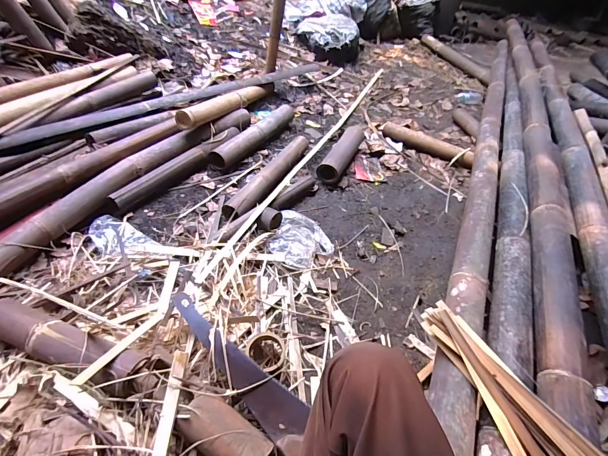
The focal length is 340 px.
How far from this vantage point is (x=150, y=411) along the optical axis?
0.615 m

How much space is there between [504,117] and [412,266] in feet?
3.212

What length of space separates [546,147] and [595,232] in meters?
0.399

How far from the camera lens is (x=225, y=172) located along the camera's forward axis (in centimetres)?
119.3

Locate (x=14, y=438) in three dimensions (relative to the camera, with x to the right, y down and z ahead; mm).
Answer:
(-518, 376, 607)

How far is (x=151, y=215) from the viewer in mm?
1024

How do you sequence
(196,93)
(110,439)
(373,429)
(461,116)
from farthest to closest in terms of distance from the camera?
(461,116)
(196,93)
(110,439)
(373,429)

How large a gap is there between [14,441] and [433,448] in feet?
2.356

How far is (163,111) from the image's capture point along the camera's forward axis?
1.256 meters

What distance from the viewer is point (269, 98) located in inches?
62.03

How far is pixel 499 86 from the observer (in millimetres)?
1652

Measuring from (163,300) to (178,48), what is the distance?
1.358 meters

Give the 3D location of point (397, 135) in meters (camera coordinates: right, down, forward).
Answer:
(0.398, -0.395, 1.450)

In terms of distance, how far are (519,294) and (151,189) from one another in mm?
1048

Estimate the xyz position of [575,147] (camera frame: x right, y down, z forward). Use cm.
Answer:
(98.2, -29.2, 123.0)

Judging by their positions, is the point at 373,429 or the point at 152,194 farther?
the point at 152,194

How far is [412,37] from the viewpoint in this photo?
8.261 feet

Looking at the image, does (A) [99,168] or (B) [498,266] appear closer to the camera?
(B) [498,266]

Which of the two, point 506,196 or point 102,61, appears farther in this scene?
point 102,61

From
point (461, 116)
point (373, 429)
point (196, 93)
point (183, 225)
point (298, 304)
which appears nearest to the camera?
point (373, 429)

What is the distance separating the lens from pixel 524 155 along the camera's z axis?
1.209m

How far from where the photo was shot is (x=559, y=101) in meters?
1.499

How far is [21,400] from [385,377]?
2.304 feet
